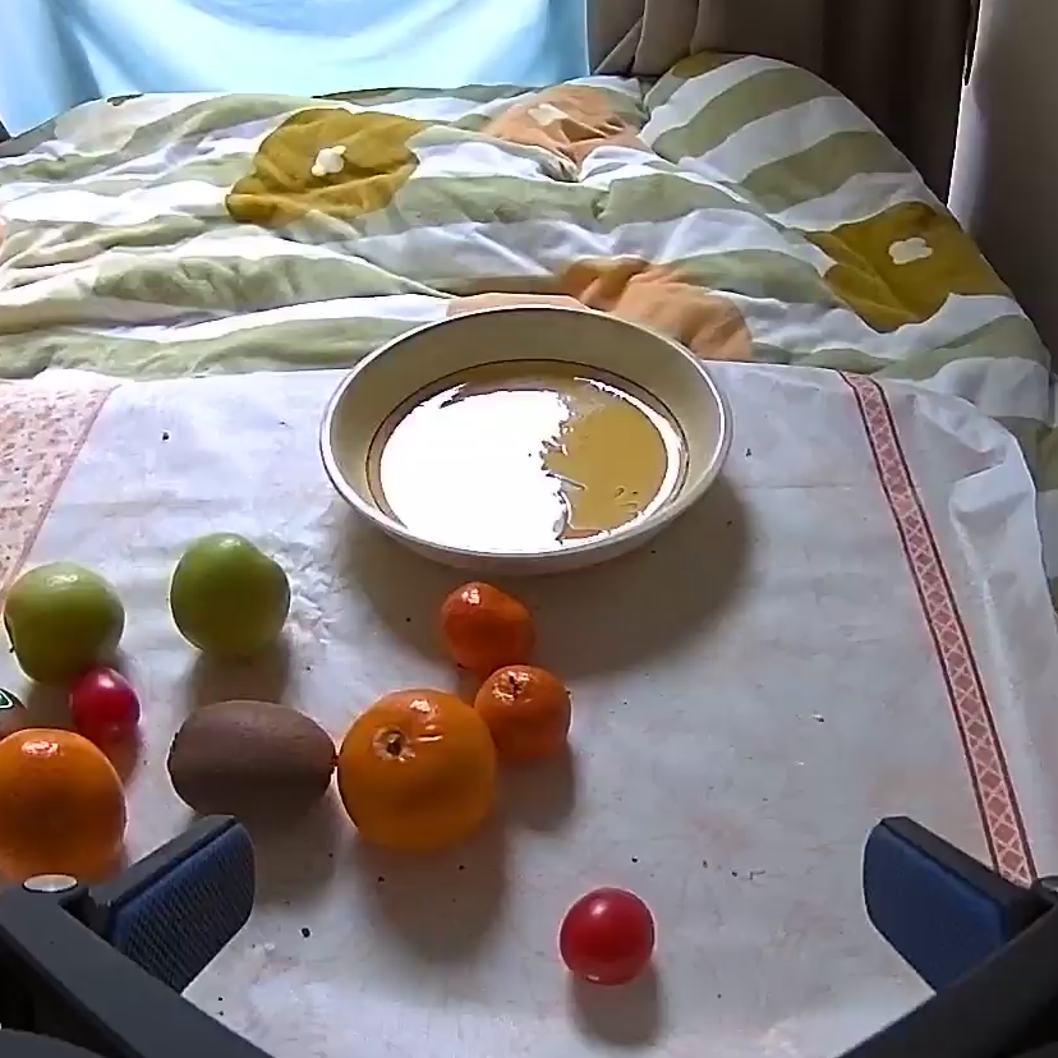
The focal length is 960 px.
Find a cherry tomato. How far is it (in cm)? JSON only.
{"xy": [605, 935], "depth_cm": 30.0}
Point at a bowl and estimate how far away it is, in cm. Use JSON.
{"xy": [484, 423], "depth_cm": 50.2}
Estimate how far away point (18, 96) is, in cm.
145.4
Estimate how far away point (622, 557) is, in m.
0.444
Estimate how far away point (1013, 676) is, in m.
0.384
